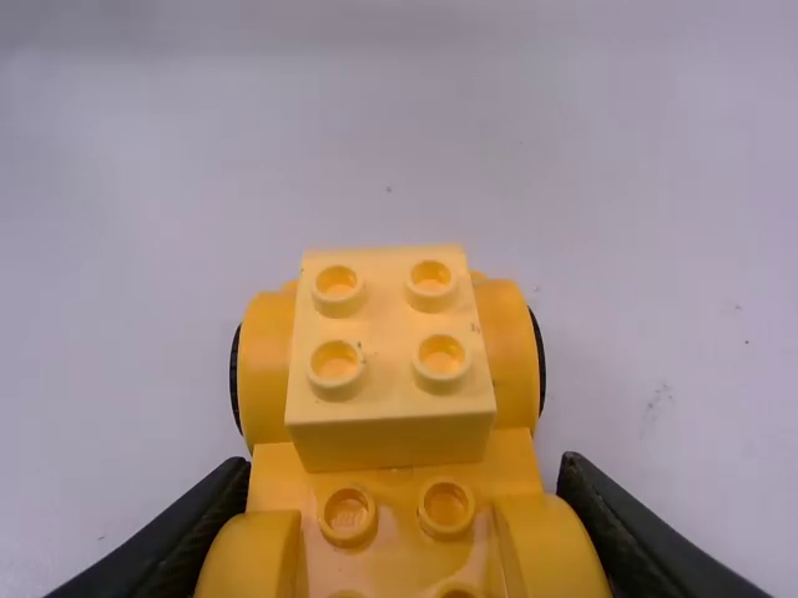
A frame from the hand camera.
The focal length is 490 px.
Of two statements, 'the black wheel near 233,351 is left of the centre' and 'the black wheel is right of the centre', which is true, the second or the first?
the first
If I tell you to grab whichever is farther right in the image, which do you take, the black wheel or the block near 392,389?
the block
